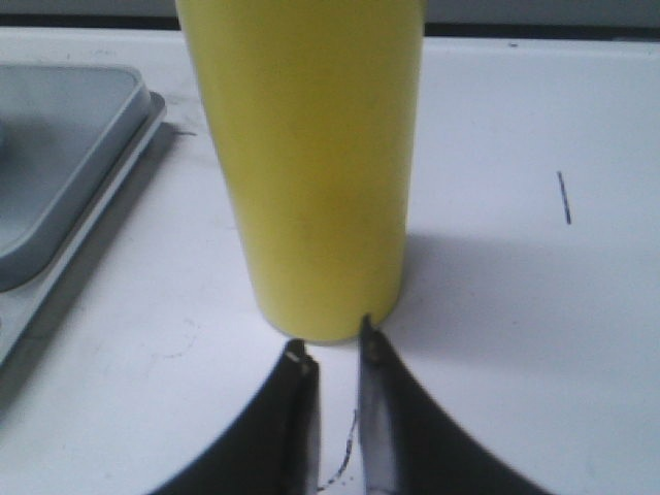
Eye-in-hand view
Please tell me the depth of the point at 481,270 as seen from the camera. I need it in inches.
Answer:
around 8.5 inches
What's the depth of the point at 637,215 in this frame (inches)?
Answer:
around 9.2 inches
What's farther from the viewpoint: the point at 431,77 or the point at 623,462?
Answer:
the point at 431,77
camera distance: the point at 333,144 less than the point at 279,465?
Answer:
nope
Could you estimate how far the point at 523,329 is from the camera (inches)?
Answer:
around 7.6 inches
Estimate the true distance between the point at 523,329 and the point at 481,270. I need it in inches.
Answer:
around 1.2 inches
